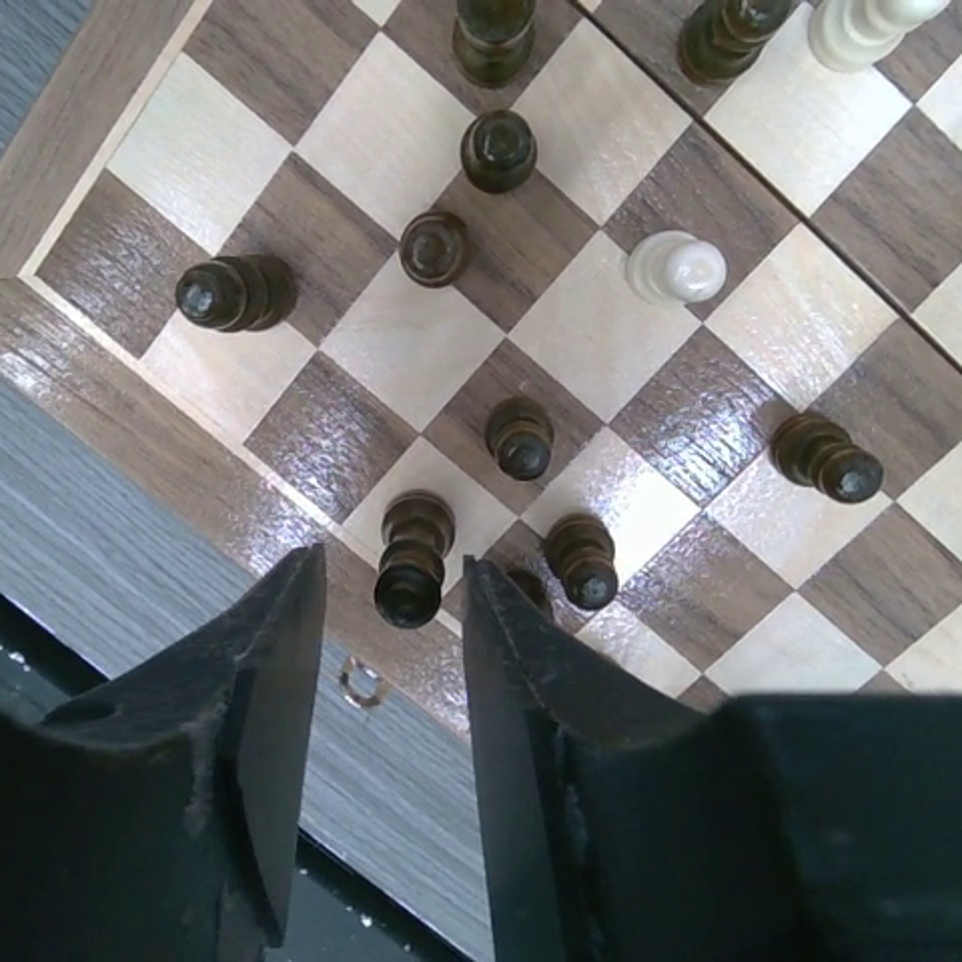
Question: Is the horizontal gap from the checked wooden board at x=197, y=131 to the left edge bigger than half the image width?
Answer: No.

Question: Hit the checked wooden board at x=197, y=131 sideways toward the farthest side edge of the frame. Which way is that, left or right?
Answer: Right.

